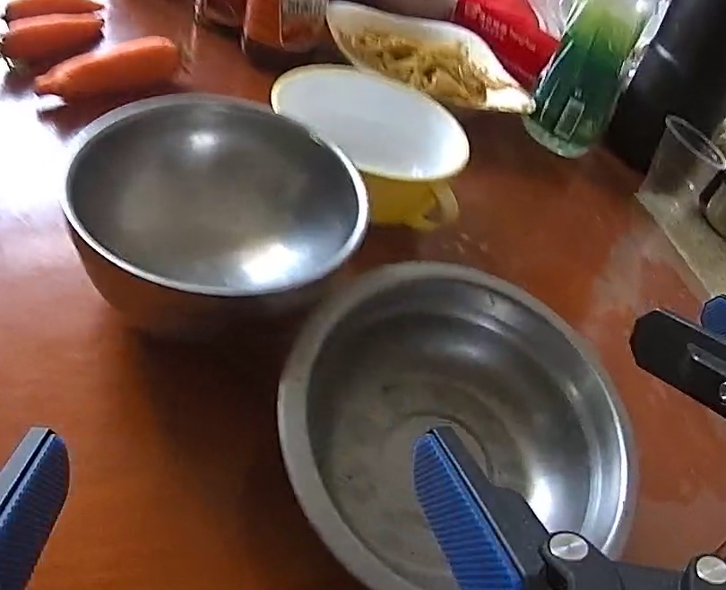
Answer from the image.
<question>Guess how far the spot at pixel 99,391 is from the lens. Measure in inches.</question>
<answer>7.5</answer>
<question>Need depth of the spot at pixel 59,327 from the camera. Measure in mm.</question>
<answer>202</answer>
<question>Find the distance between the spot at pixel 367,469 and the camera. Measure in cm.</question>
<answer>20.6</answer>
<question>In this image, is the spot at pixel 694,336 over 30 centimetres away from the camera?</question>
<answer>no</answer>
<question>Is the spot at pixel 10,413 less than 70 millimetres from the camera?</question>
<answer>no</answer>
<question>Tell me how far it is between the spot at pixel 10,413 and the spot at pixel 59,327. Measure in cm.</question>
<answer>4.5</answer>
